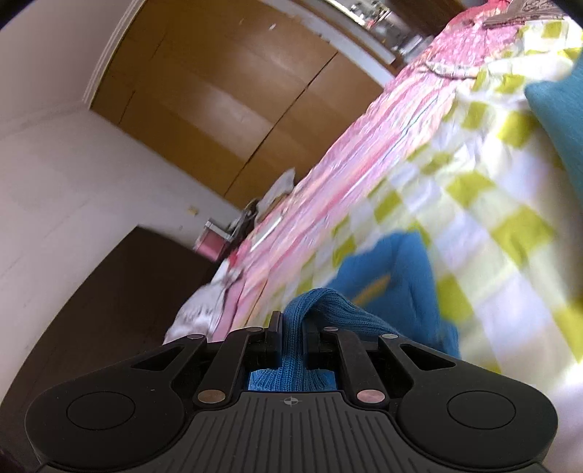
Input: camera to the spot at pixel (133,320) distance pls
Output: 42.0 inches
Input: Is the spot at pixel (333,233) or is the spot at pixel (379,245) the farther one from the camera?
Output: The spot at pixel (333,233)
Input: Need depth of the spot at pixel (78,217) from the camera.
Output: 51.3 inches
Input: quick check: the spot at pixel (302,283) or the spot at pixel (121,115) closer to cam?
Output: The spot at pixel (302,283)
